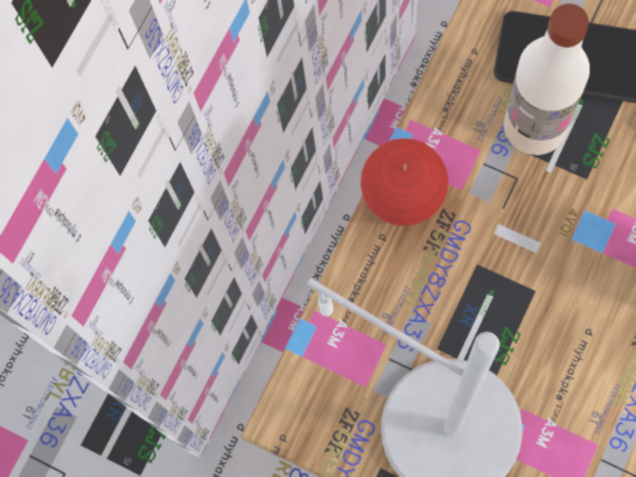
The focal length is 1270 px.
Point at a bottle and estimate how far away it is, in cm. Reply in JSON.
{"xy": [549, 83], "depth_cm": 106.4}
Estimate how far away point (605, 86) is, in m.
1.218
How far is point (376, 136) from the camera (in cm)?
208.0
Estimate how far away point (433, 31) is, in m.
2.125
